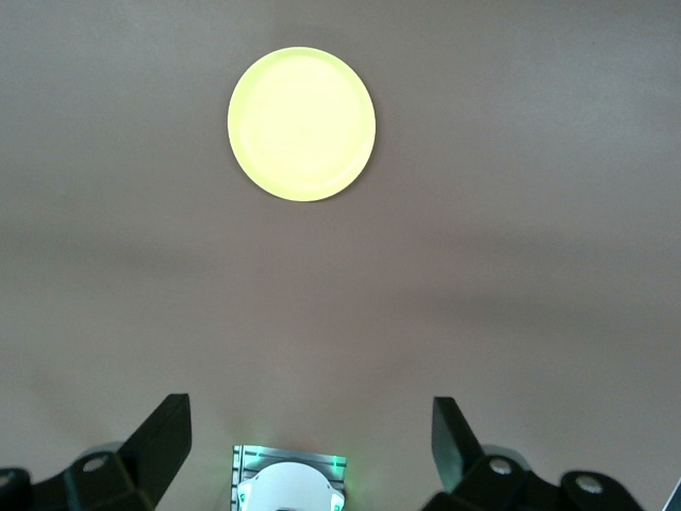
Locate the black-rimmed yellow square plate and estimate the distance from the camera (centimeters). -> I'd need a view that shows the black-rimmed yellow square plate, and this one doesn't.
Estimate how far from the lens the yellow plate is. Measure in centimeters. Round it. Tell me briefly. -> The camera is 52 centimetres from the yellow plate.
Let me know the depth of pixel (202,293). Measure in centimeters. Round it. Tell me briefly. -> Estimated at 60 centimetres.
